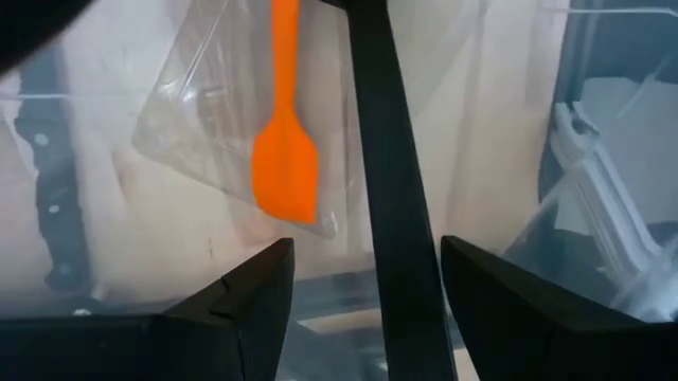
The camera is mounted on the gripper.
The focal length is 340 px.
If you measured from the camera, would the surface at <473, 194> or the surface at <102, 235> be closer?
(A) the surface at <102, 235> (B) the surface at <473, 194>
(A)
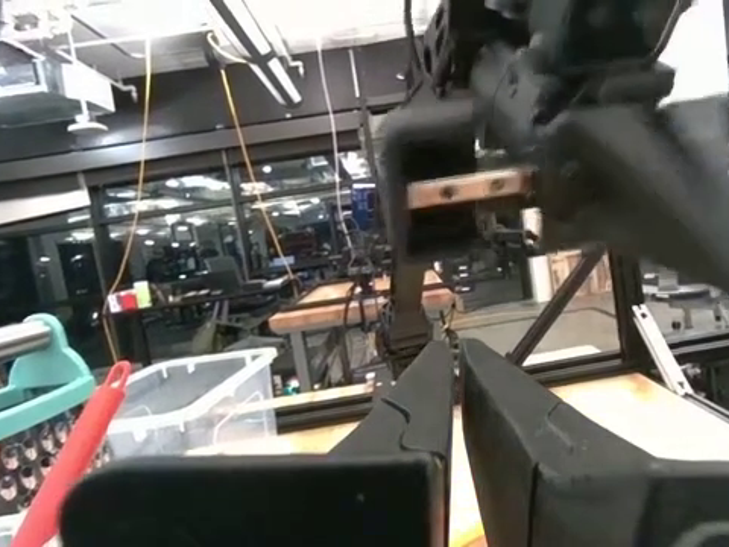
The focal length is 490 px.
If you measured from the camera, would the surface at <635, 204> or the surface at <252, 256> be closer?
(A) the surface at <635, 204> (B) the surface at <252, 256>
(A)
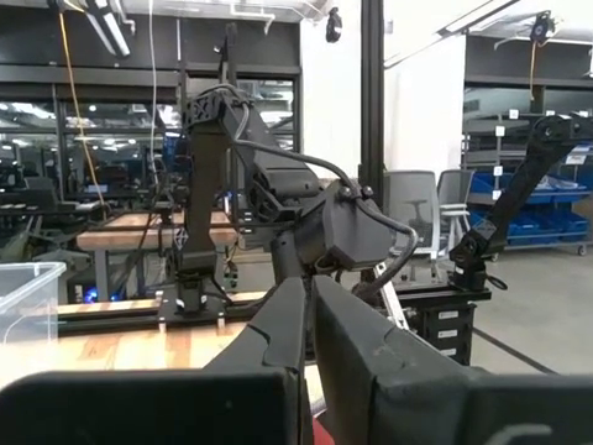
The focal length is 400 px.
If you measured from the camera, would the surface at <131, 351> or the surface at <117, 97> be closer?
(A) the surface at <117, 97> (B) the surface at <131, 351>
(B)
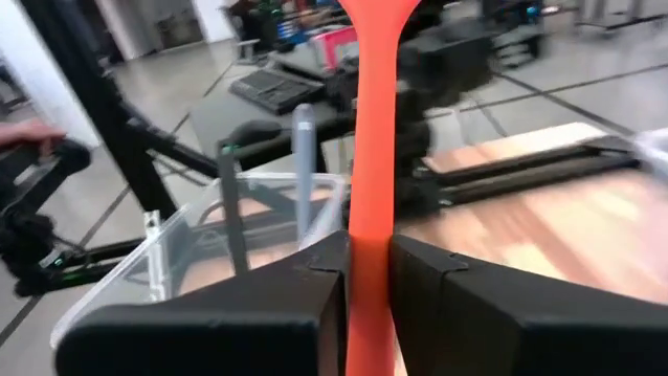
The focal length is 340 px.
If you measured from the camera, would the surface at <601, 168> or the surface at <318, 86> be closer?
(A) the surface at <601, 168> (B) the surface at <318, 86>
(A)
